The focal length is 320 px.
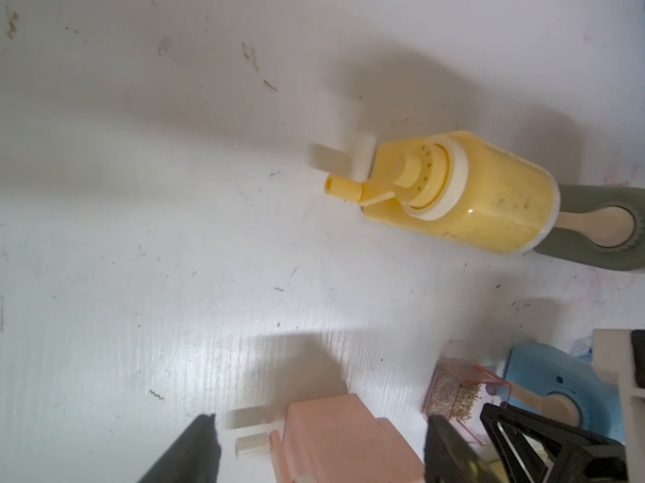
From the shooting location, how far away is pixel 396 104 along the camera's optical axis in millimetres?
202

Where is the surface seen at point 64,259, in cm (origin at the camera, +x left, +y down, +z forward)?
(11.9, 0.8, 14.5)

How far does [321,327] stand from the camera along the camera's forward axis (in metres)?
0.209

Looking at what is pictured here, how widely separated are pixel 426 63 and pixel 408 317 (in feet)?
0.538

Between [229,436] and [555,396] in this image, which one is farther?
[555,396]

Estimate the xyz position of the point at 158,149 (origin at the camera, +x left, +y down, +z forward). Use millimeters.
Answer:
(79, -41, 153)

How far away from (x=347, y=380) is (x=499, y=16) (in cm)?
26.1

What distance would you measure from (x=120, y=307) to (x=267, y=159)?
10.4cm

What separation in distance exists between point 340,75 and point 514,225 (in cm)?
11.9

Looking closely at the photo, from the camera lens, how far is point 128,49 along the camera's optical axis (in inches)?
5.61

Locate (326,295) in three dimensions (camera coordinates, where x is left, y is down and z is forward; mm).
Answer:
(-2, 33, 205)

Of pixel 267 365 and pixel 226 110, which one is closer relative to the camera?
pixel 226 110

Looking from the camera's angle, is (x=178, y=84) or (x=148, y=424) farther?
(x=148, y=424)

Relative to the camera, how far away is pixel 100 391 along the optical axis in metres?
0.161

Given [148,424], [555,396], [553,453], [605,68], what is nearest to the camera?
[148,424]

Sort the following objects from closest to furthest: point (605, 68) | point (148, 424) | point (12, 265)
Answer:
point (12, 265) → point (148, 424) → point (605, 68)

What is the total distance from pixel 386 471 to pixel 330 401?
58mm

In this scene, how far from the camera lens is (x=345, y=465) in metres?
0.164

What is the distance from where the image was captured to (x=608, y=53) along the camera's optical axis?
0.280m

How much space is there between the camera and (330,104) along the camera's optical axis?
18.4 cm

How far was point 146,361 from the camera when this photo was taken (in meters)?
0.167

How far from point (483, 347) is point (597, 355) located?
0.282 ft

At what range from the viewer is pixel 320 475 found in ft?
0.518
